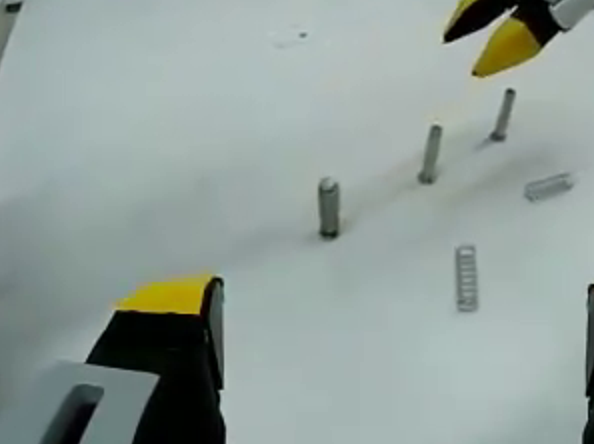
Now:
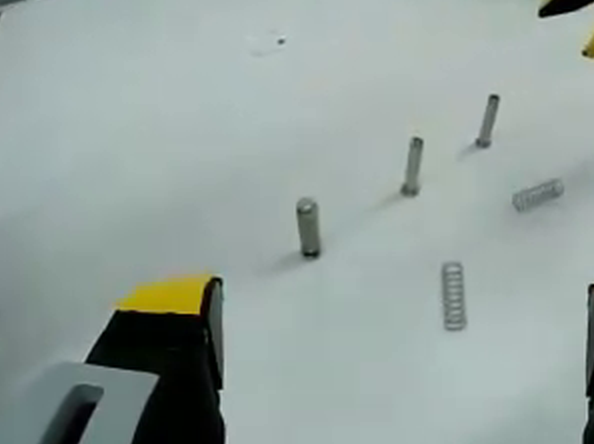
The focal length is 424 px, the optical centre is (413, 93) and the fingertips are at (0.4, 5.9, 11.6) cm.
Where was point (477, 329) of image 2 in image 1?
[488, 313]
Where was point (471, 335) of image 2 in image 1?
[482, 318]
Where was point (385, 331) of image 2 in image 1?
[398, 310]
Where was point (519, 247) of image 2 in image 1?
[530, 235]
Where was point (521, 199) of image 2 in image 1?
[533, 189]
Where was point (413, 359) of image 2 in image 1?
[422, 343]
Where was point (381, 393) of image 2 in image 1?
[392, 371]
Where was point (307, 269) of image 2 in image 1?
[324, 248]
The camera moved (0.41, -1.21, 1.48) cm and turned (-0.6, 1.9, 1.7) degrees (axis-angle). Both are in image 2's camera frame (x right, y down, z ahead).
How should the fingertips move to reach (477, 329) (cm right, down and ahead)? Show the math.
Match in image 1: (488, 313)
Lens distortion: too large to triangulate
Depth by eye ≈ 25.9 cm
Right of the camera ≈ 4.4 cm
Down from the camera ≈ 16.3 cm
Offset = (right, down, depth) - fingertips = (4.4, 16.3, 25.9) - (0.4, 5.9, 11.6) = (4.0, 10.4, 14.3) cm
Is that point where the fingertips would close? no
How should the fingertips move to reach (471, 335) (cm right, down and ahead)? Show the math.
Match in image 1: (482, 318)
Lens distortion: too large to triangulate
Depth by eye ≈ 25.4 cm
Right of the camera ≈ 3.9 cm
Down from the camera ≈ 16.5 cm
Offset = (right, down, depth) - fingertips = (3.9, 16.5, 25.4) - (0.4, 5.9, 11.6) = (3.5, 10.6, 13.8) cm
Is that point where the fingertips would close? no
